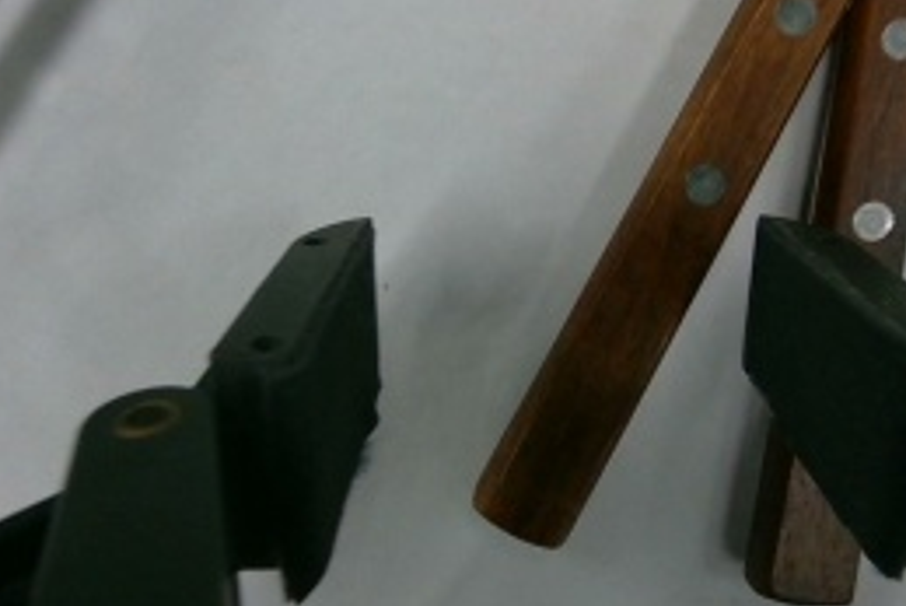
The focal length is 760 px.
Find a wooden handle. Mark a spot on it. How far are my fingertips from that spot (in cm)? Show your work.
Where the fingertips would meet: at (568, 271), depth ≈ 11.4 cm
Wooden handle: at (571, 415), depth ≈ 11.8 cm
Ahead = object depth - fingertip depth = 11.8 - 11.4 = 0.4 cm
Right of the fingertips ≈ 0.1 cm
Down from the fingertips ≈ 2.3 cm
Total distance = √(ahead² + right² + down²) = √(0.4² + 0.1² + 2.3²) = 2.3 cm
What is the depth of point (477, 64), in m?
0.121
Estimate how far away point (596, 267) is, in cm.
12.1
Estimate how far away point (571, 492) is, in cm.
11.9
